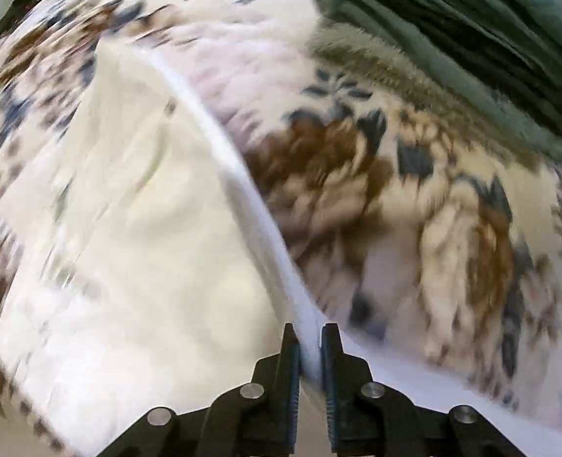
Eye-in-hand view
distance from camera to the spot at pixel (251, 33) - 14.1 inches
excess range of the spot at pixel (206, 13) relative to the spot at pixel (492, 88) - 4.0 inches
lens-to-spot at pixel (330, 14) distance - 11.8 inches
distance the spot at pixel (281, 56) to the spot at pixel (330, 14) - 3.4 inches
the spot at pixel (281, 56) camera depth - 13.7 inches
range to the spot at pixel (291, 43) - 13.9 inches
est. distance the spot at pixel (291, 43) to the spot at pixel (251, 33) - 2.4 inches
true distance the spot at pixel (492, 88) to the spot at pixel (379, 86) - 5.8 inches
